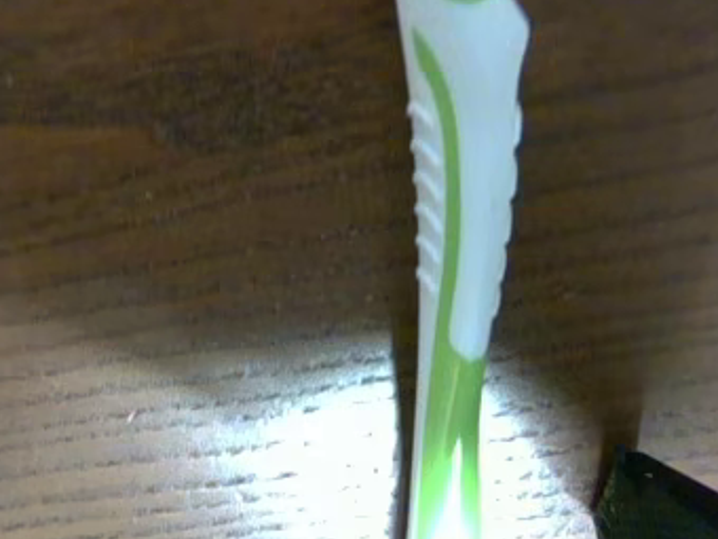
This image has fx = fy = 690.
The spot at pixel (110, 417) lies at roughly 8.6 centimetres from the camera.
The spot at pixel (383, 178) appears at a camera distance of 7.8 centimetres.
The spot at pixel (201, 13) appears at a camera distance of 6.7 centimetres.
The distance between the lens and the spot at pixel (558, 392) is 9.4 centimetres.
The camera sees the spot at pixel (490, 457) at a depth of 9.7 centimetres.
The picture puts the spot at pixel (64, 24) at a depth of 6.5 centimetres.
